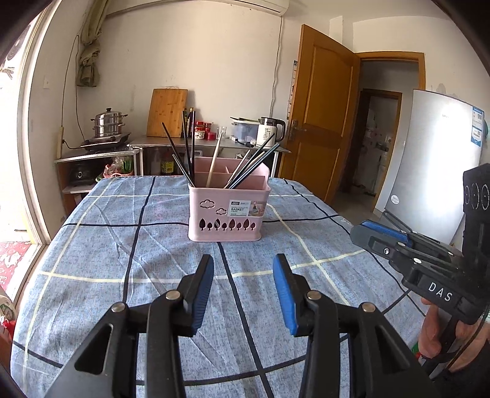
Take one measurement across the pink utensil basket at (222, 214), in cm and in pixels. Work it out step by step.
Real span ≈ 16.9 cm
Edges: (229, 241), (230, 158)
Span in the image = √((230 − 229)² + (241 − 158)²) = 83 px
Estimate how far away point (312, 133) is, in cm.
149.0
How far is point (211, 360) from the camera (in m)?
0.16
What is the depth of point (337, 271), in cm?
31.0
